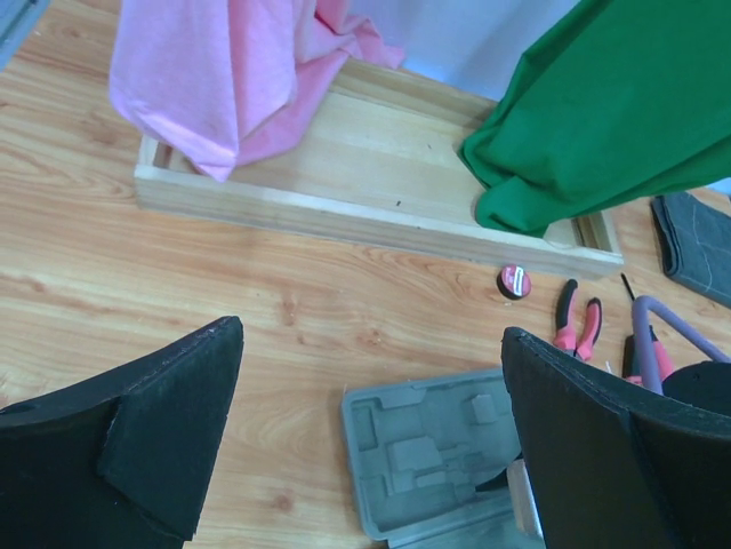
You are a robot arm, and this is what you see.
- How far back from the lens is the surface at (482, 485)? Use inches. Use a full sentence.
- Seen from the camera, the surface at (482, 485) lies at a depth of 16.2 inches.
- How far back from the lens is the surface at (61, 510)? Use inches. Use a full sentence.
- Seen from the camera, the surface at (61, 510) lies at a depth of 2.6 inches.
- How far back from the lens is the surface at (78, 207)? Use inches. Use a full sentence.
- Seen from the camera, the surface at (78, 207) lies at a depth of 16.1 inches.
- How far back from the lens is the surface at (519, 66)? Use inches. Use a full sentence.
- Seen from the camera, the surface at (519, 66) lies at a depth of 22.1 inches.
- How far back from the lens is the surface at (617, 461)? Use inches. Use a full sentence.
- Seen from the camera, the surface at (617, 461) lies at a depth of 3.1 inches.
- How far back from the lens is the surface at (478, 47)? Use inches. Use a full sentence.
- Seen from the camera, the surface at (478, 47) lies at a depth of 25.5 inches.
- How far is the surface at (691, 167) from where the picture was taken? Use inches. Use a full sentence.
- The depth of the surface at (691, 167) is 16.3 inches.
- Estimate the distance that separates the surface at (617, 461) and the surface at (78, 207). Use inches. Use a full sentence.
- Measured in 3D, the distance from the surface at (617, 461) to the surface at (78, 207) is 18.4 inches.
